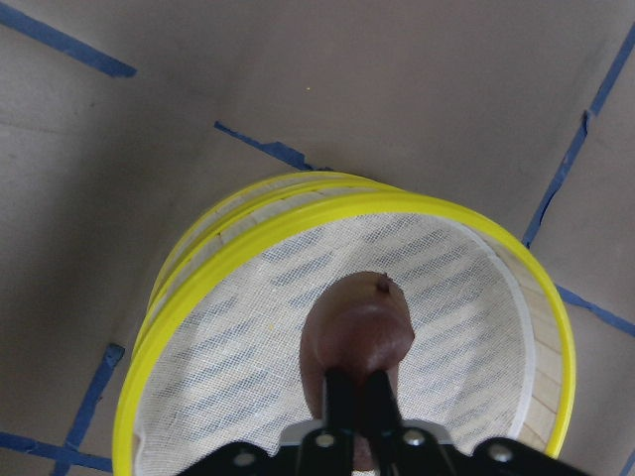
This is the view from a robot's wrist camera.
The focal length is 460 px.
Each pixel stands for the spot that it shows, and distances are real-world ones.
The estimated distance from the spot at pixel <243, 127> to the spot at pixel <146, 415> is 6.8 in.
Measured from the camera, the spot at pixel <243, 127> sits behind the spot at pixel <250, 203> by 2.2 in.
The camera depth at the spot at pixel <132, 364> is 7.2 in.
In this photo, of the spot at pixel <146, 415> and the spot at pixel <100, 292>, the more distant one is the spot at pixel <100, 292>.
Looking through the camera, the spot at pixel <33, 20> is about 9.7 in away.
From the spot at pixel <132, 364> to the spot at pixel <33, 20> it is 7.7 in.
The segment joining the spot at pixel <272, 313> and the spot at pixel <100, 292> has a length of 5.1 in.
The camera depth at the spot at pixel <272, 313> is 8.7 in.
